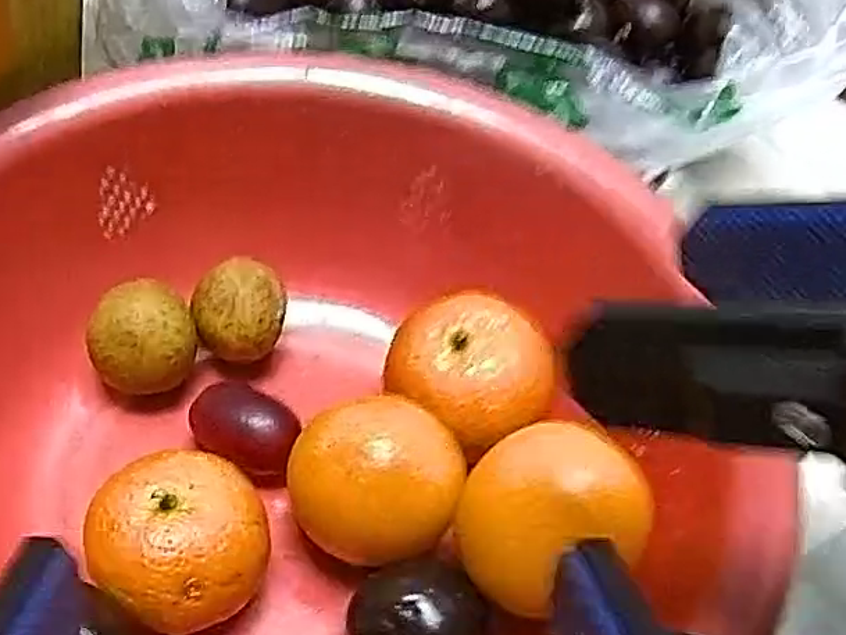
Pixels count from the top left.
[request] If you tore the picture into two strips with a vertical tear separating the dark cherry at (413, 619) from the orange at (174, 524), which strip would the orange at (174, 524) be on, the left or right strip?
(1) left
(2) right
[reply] (1)
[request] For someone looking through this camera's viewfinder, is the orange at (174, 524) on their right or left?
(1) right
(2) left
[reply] (2)
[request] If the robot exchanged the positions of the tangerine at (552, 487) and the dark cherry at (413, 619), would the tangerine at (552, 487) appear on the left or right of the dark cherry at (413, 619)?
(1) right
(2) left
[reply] (2)
